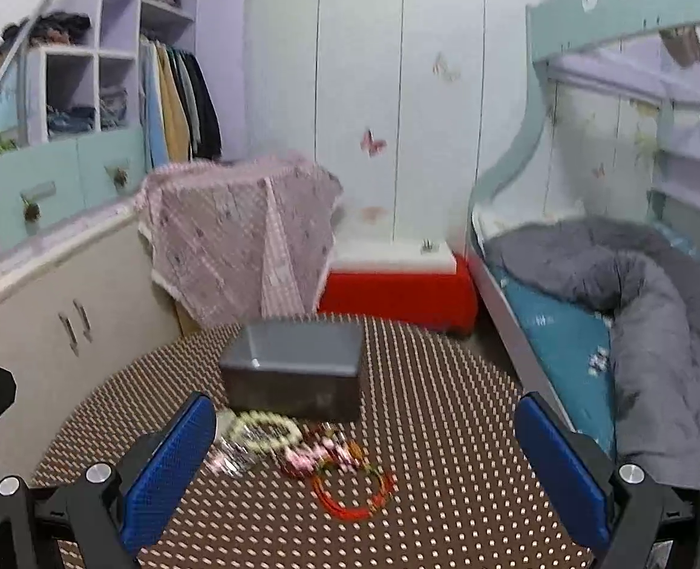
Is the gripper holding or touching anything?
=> No, the gripper's jaws are open and there is nothing between them that they are gripping.
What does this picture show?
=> A bedroom with a round table in front holding a grey box and a small pile of colourful beaded items, with a bed, shelves of clothes and a cloth-covered object behind it.
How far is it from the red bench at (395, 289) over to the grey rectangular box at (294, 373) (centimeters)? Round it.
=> about 128cm
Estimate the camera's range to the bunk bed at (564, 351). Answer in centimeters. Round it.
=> about 90cm
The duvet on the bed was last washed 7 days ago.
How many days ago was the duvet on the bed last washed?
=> It was last washed 7 days ago.
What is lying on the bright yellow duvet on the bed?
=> The duvet on the bed is grey, not yellow, and nothing is clearly seen lying on it.
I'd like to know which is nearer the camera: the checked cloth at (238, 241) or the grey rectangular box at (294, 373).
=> the grey rectangular box
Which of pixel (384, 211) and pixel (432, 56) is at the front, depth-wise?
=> pixel (432, 56)
